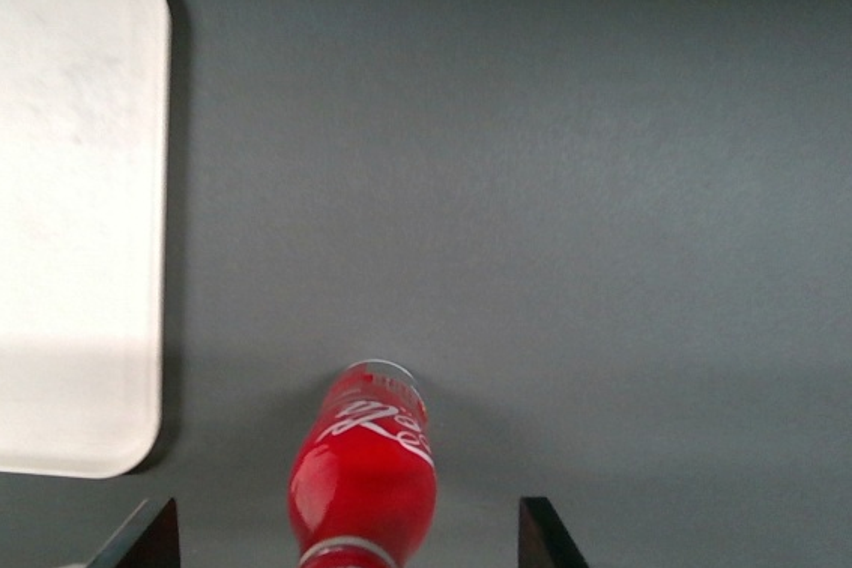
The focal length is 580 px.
Give a pixel on the coke bottle, and its distance along the optical axis in mm. Not visible? Then just say 'absent'.
Answer: (358, 511), 161 mm
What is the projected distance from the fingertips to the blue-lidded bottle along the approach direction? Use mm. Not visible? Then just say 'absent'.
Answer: absent
I need to line up with the tray near (17, 205). How far sideways? Use mm. Not visible? Then just say 'absent'.
Answer: left: 180
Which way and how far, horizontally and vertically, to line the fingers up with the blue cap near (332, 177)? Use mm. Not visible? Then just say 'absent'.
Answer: absent
